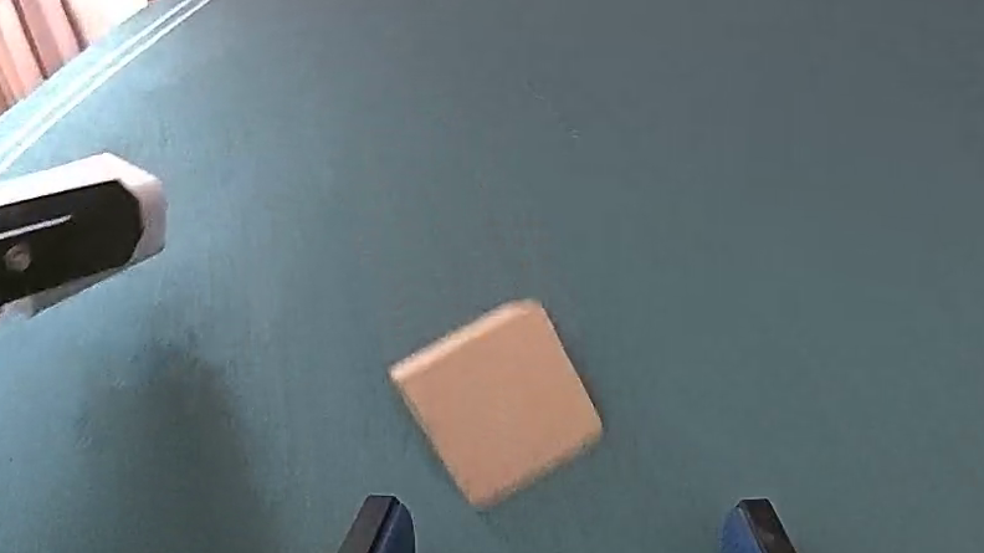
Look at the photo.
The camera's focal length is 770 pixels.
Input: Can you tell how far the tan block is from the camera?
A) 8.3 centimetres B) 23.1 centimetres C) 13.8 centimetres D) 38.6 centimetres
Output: C)
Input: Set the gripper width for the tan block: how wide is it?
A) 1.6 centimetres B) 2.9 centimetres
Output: B)
